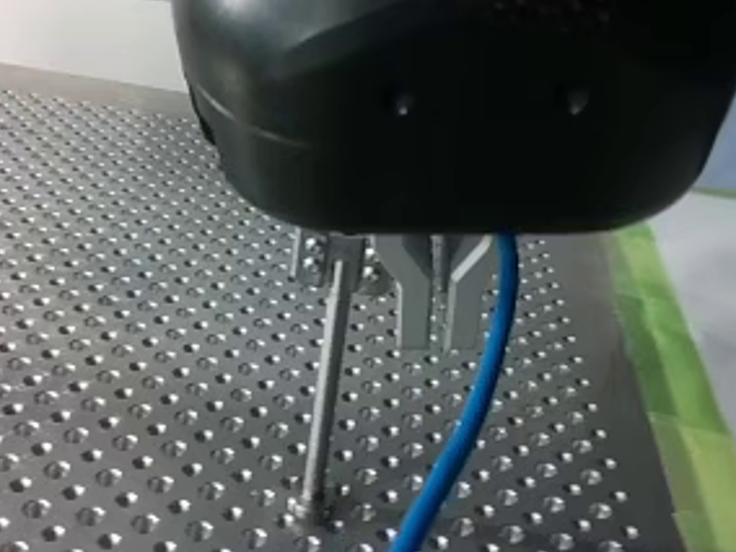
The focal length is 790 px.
| nearer of the spot at pixel column 73, row 283 and the thin post near column 325, row 392 | The thin post near column 325, row 392. |
| camera-to-clip near column 314, row 260 distance | 253 mm. |
| the spot at pixel column 724, row 454 camera depth | 375 mm. |
| the spot at pixel column 255, row 307 farther than the spot at pixel column 203, row 423 by | 85 mm. |
| camera depth of the spot at pixel column 187, row 452 | 326 mm. |
| the spot at pixel column 568, row 519 depth (from camera) | 323 mm. |
| depth reading for the spot at pixel column 509, row 428 | 367 mm. |
